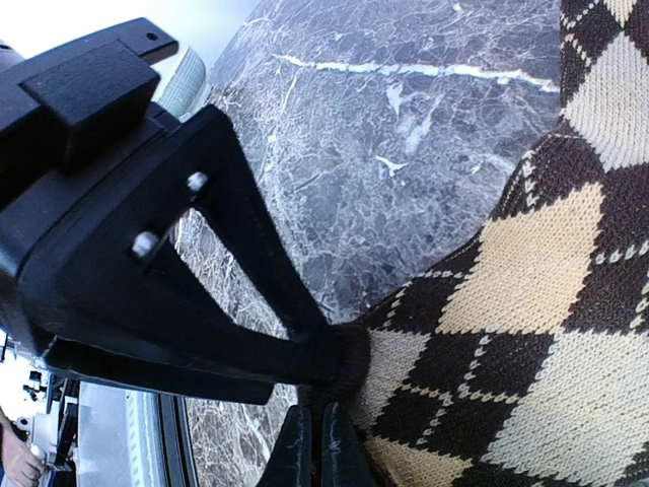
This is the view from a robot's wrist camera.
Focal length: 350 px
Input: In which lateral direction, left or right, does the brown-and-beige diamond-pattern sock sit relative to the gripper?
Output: right
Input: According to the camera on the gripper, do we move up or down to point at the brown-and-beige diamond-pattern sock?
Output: up
